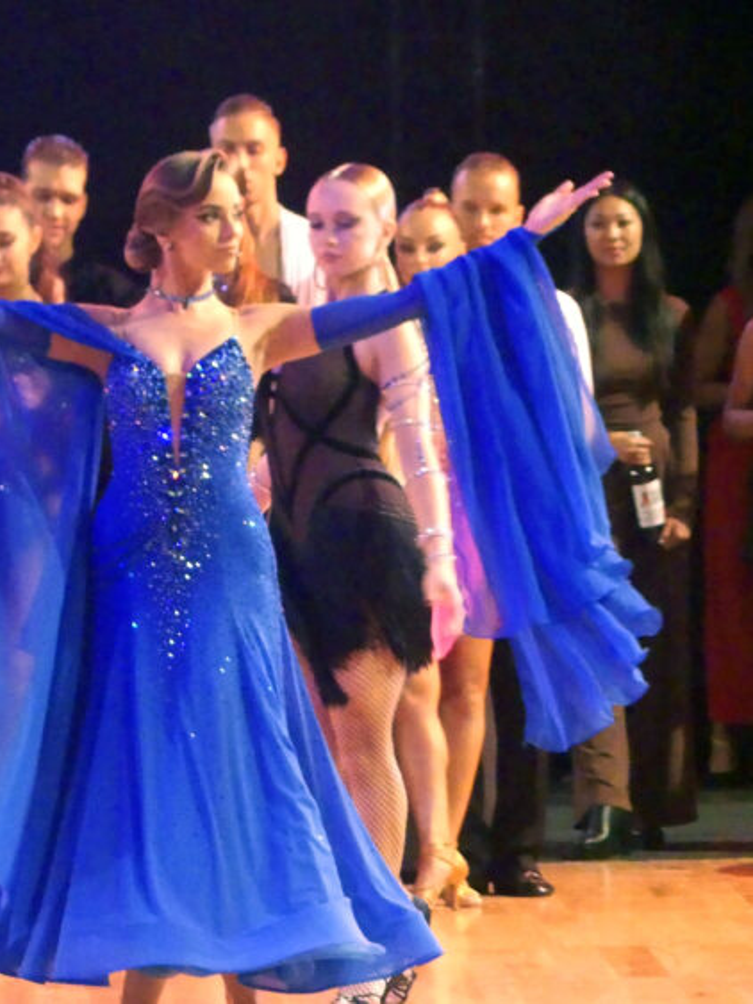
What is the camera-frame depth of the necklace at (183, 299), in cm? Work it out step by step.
Opposite edges: (148, 294), (218, 295)
True span parallel to the image plane ≈ 13.1 cm
Span in pixels = √((218 - 148)² + (295 - 294)²) = 70 px
Focal length ≈ 10560 px
Depth = focal length × true span / span in pixels = 10560 × 13.1 / 70 = 1976.2 cm
